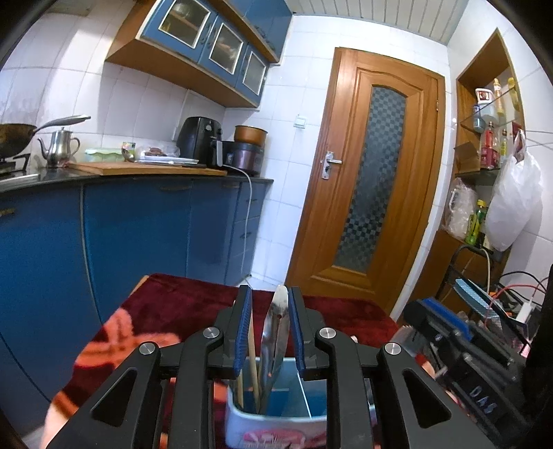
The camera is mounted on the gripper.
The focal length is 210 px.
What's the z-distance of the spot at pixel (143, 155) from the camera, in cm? 78.0
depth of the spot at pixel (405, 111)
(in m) 1.023
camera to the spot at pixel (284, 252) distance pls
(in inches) 62.2
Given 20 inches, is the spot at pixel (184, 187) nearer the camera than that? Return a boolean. False
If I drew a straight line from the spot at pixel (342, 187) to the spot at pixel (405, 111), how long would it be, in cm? 71.8
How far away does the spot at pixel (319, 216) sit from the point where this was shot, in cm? 134.0
